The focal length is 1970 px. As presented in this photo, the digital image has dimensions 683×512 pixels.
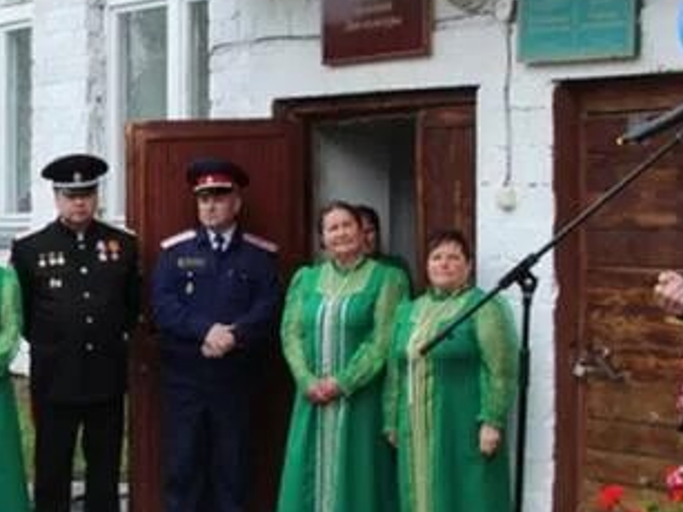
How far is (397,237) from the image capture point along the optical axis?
9218 mm

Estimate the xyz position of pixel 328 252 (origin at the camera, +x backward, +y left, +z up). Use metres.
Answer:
(-7.95, 0.06, 0.01)

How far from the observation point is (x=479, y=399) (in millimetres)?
7554

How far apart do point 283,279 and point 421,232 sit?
2.13 ft

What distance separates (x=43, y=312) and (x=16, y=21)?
4.53 m

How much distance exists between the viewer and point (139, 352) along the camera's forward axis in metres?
8.55

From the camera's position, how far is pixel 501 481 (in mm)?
7546

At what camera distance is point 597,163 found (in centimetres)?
747

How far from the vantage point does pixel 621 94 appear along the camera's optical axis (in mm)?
7332

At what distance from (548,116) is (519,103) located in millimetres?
166

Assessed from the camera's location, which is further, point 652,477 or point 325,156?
point 325,156

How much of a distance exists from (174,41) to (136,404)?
2.84m

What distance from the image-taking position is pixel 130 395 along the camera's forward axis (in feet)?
28.2

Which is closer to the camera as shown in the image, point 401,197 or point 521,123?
point 521,123

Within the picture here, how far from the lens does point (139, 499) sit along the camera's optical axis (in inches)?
338

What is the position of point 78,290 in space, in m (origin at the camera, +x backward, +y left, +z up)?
(-8.24, 1.10, -0.14)

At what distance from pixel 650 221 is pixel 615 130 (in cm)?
38

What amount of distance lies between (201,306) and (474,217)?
46.4 inches

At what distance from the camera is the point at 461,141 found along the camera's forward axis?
800 cm

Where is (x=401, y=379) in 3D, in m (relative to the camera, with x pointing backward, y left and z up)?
(-7.64, -0.23, -0.47)
